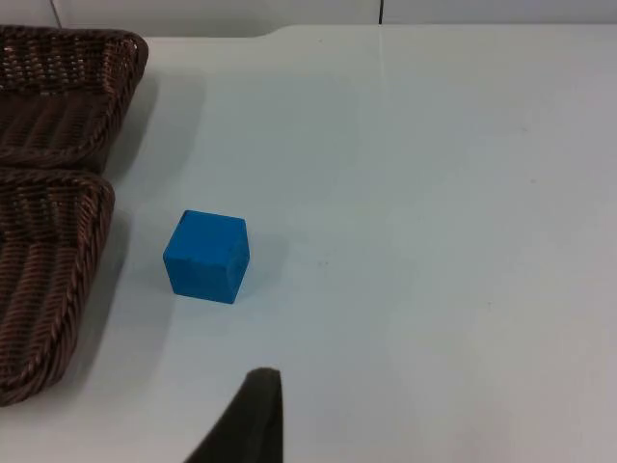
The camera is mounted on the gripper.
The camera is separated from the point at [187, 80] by 66.0 centimetres.
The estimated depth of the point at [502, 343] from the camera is 44.3 centimetres.
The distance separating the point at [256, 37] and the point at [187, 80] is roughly 13.8 centimetres.
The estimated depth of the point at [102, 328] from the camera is 45.4 centimetres.
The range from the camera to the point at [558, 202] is 53.6 centimetres.
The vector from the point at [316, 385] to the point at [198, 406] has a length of 8.5 centimetres.
